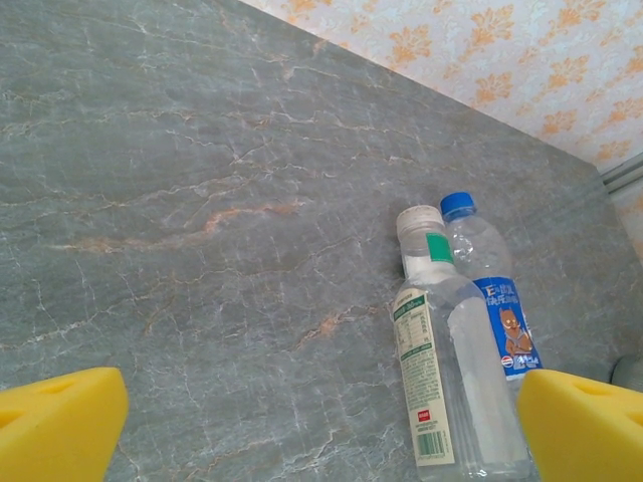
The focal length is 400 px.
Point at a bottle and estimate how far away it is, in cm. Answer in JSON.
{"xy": [465, 427], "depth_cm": 23.4}
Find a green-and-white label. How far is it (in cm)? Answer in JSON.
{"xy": [412, 320], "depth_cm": 28.4}
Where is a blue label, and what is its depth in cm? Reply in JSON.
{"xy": [518, 355], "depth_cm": 29.4}
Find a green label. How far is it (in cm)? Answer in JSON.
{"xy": [438, 245], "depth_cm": 31.7}
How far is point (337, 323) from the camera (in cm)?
29.8
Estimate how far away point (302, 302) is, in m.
0.292
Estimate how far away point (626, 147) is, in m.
0.648
